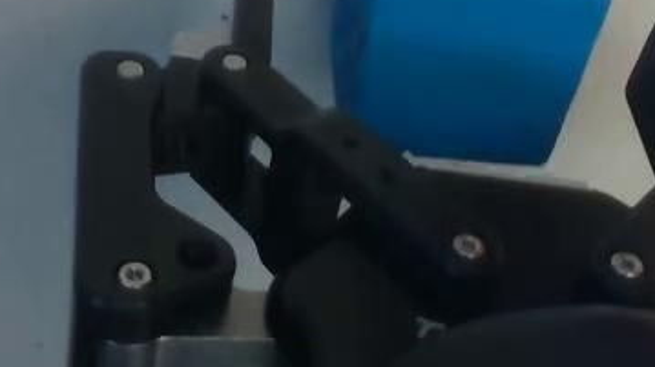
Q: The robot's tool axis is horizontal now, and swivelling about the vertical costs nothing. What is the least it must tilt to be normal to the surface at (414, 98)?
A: 88 degrees
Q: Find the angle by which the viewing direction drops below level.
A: 50 degrees
